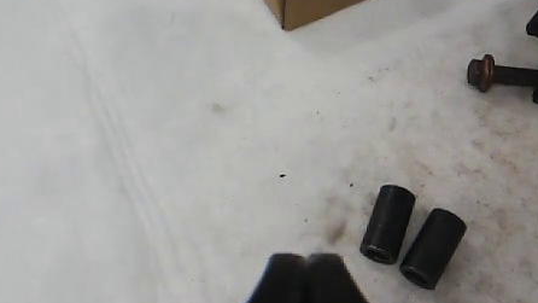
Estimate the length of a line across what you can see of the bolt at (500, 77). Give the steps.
Actual span ~ 3.7 cm
Edge pixels: (468, 68), (536, 87)
Span in the image = sqrt((536 - 468)**2 + (87 - 68)**2) = 71 px
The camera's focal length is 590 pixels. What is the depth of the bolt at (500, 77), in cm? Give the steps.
Depth = focal length * actual span / span in the image = 590 * 3.7 / 71 = 30.7 cm
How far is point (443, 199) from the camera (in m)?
0.296
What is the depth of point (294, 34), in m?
0.348
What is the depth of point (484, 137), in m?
0.314
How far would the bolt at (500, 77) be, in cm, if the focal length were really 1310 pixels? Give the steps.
Depth = focal length * actual span / span in the image = 1310 * 3.7 / 71 = 68.3 cm
